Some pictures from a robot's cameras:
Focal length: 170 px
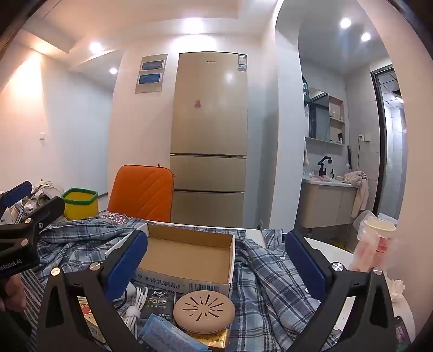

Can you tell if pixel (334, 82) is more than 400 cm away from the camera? no
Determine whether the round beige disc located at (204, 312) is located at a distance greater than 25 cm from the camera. no
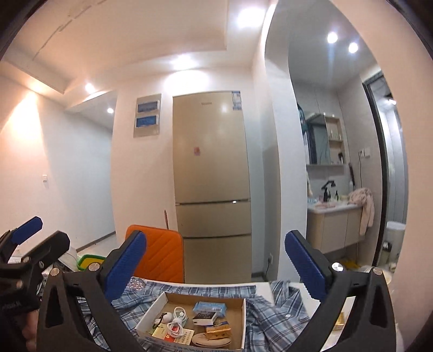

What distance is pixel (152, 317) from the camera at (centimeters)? Around 30 cm.
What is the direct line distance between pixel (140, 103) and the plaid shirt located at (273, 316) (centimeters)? ~209 cm
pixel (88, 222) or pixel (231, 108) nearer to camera It looks like pixel (231, 108) is nearer.
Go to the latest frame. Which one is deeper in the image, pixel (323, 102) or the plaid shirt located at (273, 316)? Pixel (323, 102) is the more distant one.
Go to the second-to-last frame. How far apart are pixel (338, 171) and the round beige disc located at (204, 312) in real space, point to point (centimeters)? That's roughly 208 cm.
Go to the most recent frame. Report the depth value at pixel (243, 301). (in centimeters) Pixel (243, 301) sits about 36 cm away.
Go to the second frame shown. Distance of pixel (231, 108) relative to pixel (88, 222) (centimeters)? Close to 305 cm.
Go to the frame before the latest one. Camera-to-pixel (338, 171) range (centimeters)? 159 cm from the camera.
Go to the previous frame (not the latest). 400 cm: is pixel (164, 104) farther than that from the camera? no
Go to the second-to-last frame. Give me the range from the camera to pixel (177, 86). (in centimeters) Maybe 101 cm.
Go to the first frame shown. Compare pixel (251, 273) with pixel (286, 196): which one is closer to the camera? It's pixel (251, 273).
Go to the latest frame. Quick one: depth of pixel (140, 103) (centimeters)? It's roughly 163 cm from the lens.
